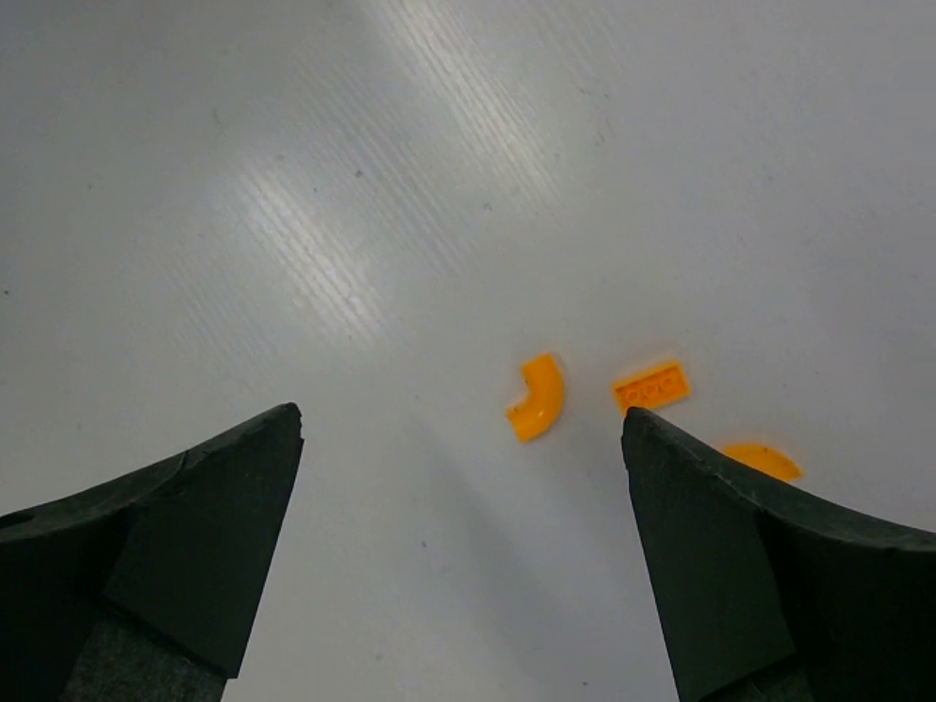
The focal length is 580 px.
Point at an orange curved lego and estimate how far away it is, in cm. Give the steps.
Location: (534, 416)
Endpoints: (523, 442), (552, 356)
Span in the image = √((552 − 523)² + (442 − 356)²) = 91 px
True span ≈ 4.2 cm
Depth = focal length × true span ÷ span in the image = 580 × 4.2 ÷ 91 = 26.8 cm
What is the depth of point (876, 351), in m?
0.250
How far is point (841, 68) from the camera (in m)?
0.239
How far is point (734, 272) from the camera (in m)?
0.254
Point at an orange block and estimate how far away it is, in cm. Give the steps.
Location: (658, 386)
Endpoints: (618, 400), (687, 376)
Span in the image = √((687 − 618)² + (400 − 376)²) = 73 px
True span ≈ 3.2 cm
Depth = focal length × true span ÷ span in the image = 580 × 3.2 ÷ 73 = 25.4 cm
